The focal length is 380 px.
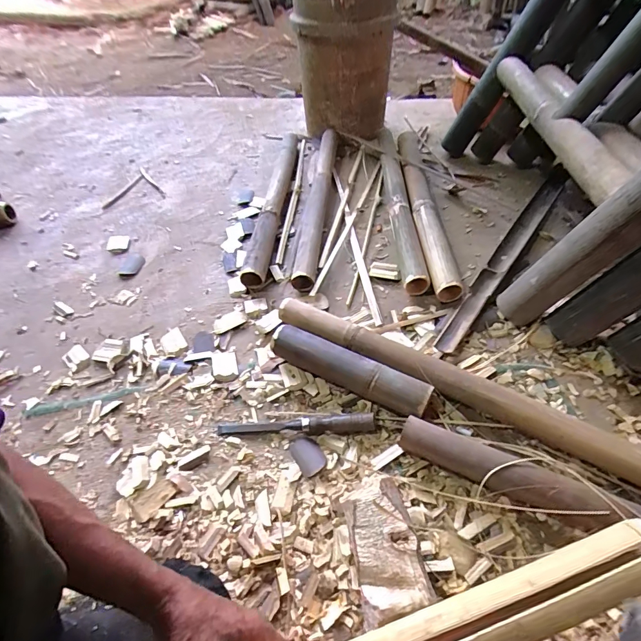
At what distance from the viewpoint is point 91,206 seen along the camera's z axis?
1.013 m

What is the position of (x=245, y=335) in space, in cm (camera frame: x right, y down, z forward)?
(-14.2, 2.7, 70.8)

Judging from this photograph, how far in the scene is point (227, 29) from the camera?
2318 millimetres

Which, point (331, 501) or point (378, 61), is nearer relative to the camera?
point (331, 501)

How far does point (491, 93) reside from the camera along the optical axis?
92.1 centimetres

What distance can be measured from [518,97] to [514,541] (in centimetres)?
84.6

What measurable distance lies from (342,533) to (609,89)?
81.9 cm

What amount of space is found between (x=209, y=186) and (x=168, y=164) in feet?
0.648

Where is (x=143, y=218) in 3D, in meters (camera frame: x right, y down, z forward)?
(-0.456, -0.263, 0.965)

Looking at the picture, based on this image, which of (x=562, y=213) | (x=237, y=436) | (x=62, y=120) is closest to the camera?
(x=237, y=436)

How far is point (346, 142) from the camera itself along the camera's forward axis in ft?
3.659

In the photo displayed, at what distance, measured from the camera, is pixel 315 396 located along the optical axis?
60.1 cm

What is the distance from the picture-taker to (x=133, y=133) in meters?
1.262

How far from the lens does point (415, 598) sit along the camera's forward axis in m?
0.397

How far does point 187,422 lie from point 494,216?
79.4 centimetres

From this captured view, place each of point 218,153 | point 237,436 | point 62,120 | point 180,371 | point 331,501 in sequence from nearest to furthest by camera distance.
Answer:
1. point 331,501
2. point 237,436
3. point 180,371
4. point 218,153
5. point 62,120

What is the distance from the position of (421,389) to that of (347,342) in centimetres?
14.5

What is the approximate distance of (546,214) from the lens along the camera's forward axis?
85.6 centimetres

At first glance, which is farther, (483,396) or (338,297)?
(338,297)

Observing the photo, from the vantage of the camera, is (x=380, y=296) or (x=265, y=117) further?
(x=265, y=117)

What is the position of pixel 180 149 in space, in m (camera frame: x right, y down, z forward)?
(-0.444, -0.544, 1.192)

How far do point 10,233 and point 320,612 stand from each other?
1086mm

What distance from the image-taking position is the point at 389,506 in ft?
1.458
